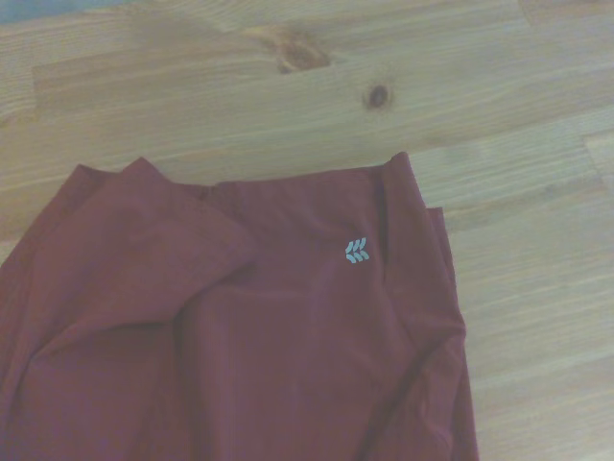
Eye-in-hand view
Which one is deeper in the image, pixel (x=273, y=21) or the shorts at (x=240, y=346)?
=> pixel (x=273, y=21)
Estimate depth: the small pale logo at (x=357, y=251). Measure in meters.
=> 0.379 m
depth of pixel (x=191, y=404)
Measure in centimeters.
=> 34.0 cm
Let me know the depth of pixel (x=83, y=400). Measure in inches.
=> 13.4 in
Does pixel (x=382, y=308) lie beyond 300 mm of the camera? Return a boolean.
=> true
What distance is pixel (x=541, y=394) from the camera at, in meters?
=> 0.356 m
